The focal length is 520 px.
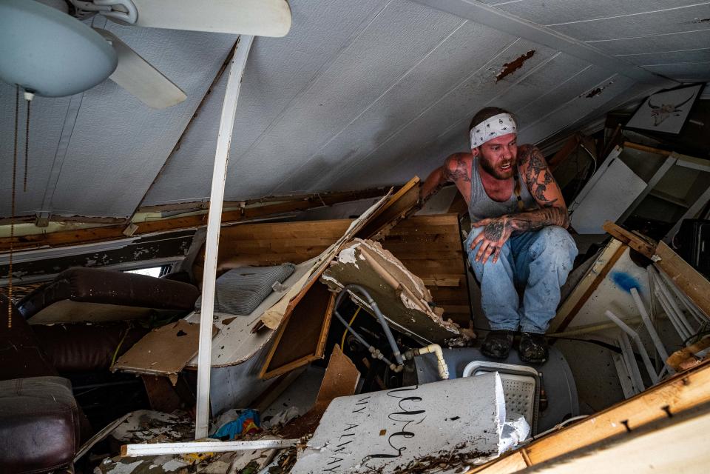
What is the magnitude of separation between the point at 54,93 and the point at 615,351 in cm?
250

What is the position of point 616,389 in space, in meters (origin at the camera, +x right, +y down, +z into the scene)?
(1.24, 0.72, 2.45)

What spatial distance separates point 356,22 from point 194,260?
2267mm

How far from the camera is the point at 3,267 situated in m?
2.67

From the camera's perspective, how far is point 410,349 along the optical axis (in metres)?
2.35

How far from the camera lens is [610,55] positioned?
250cm

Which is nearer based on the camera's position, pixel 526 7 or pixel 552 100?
pixel 526 7

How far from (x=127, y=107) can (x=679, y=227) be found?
293cm

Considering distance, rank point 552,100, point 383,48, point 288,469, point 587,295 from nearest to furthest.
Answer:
point 288,469 → point 383,48 → point 587,295 → point 552,100

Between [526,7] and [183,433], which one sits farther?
[183,433]

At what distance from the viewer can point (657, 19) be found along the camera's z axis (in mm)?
1907

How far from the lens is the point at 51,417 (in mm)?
1533

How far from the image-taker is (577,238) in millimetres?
3584

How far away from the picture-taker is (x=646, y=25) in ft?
6.54

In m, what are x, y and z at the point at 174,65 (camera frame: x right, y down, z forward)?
(-0.63, -0.60, 1.79)

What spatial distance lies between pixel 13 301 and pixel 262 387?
4.68 feet

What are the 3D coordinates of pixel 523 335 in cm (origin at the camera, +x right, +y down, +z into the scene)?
(77, 45, 237)

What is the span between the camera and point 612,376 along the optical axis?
248 cm

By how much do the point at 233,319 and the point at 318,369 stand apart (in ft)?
2.24

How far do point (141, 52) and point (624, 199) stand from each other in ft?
9.47

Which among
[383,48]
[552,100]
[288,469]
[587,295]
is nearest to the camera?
[288,469]

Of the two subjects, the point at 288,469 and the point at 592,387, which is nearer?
the point at 288,469

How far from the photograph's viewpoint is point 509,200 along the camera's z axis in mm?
2666
